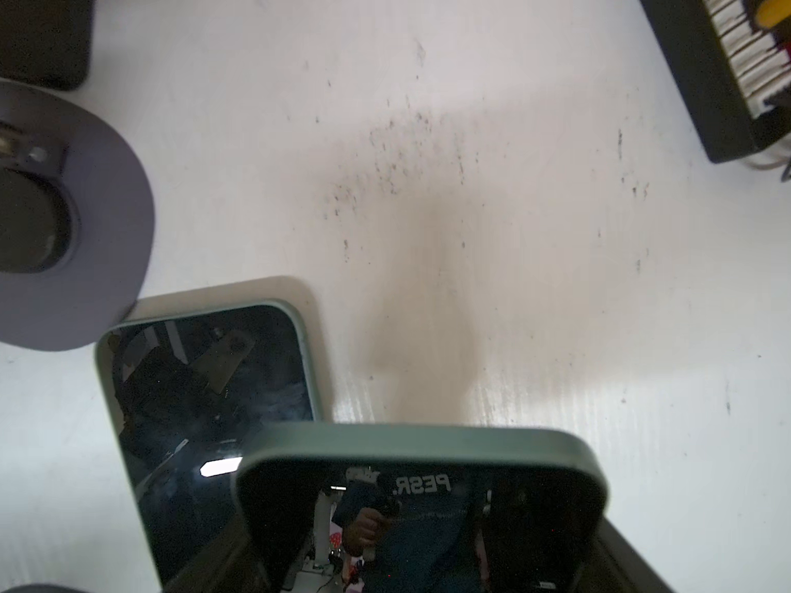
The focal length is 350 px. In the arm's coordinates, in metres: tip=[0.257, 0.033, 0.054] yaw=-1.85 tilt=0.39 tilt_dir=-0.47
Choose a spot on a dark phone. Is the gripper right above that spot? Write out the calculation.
Dark phone: pixel (213, 385)
Going straight down, the gripper lands at: (408, 427)
Offset right in the picture ≈ -0.075 m
Offset up in the picture ≈ 0.018 m
Picture right, in the arm's axes = (cos(yaw), sin(yaw)) = (cos(-1.85), sin(-1.85)) = (-0.276, -0.961)
Picture up, in the arm's axes = (-sin(yaw), cos(yaw)) = (0.961, -0.276)
Move = offset right × picture right + offset up × picture up = -0.075 × (-0.276, -0.961) + 0.018 × (0.961, -0.276) = (0.038, 0.067) m
New position = tip + move = (0.257, 0.033) + (0.038, 0.067) = (0.295, 0.100) m
Distance to move = √(0.038² + 0.067²) = 0.077 m
Lined up (within 0.02 m)? 0.077 ≥ 0.02, so no
